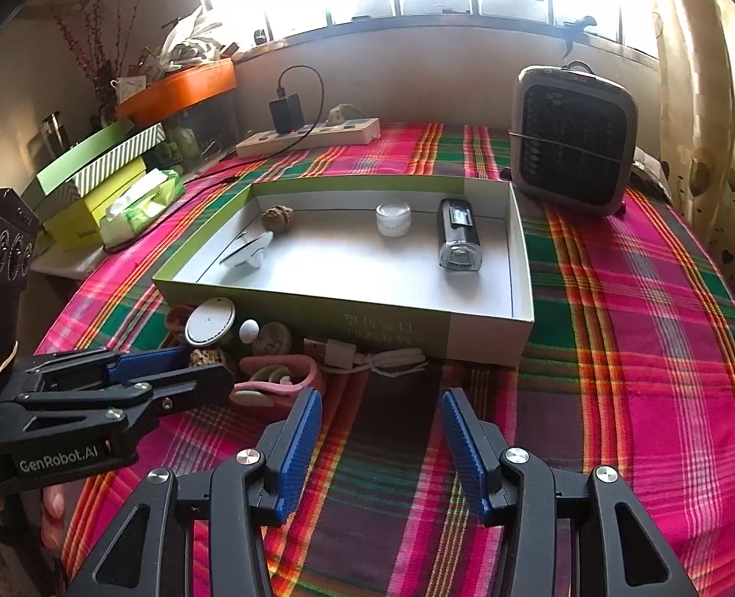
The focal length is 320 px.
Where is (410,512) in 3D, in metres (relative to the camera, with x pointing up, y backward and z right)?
(-0.087, -0.106, 0.017)

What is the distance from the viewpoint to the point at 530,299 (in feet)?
0.422

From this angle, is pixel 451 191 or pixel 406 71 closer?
pixel 451 191

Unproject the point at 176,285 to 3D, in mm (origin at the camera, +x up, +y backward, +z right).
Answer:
(10, -182, -127)

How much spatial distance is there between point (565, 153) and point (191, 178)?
1.908ft

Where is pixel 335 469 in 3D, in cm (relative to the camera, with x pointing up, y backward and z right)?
(-7.5, -12.5, -1.5)

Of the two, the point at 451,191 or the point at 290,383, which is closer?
the point at 290,383

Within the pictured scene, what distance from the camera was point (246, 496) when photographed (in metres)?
0.060

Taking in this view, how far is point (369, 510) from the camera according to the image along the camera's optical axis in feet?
0.359

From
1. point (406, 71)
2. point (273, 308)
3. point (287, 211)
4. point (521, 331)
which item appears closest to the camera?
point (521, 331)

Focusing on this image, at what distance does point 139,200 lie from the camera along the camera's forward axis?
0.351 meters

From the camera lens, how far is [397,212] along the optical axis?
22.9 centimetres

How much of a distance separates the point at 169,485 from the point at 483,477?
0.267ft

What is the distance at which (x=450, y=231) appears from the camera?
0.201 meters

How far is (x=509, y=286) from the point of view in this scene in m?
0.184

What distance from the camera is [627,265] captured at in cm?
18.7

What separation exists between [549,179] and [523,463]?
0.845 ft

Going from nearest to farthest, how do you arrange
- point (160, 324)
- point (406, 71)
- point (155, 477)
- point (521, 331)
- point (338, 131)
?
point (155, 477) → point (521, 331) → point (160, 324) → point (338, 131) → point (406, 71)

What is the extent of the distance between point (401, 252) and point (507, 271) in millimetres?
76

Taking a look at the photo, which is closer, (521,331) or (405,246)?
(521,331)

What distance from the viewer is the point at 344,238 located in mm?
245

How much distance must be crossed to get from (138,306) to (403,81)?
0.550 meters
